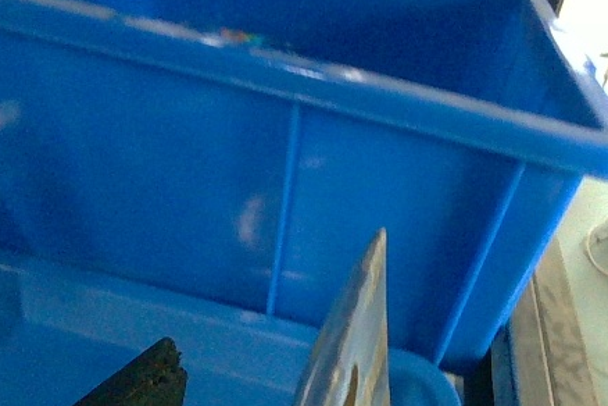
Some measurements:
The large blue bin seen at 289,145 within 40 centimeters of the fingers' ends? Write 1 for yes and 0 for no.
1
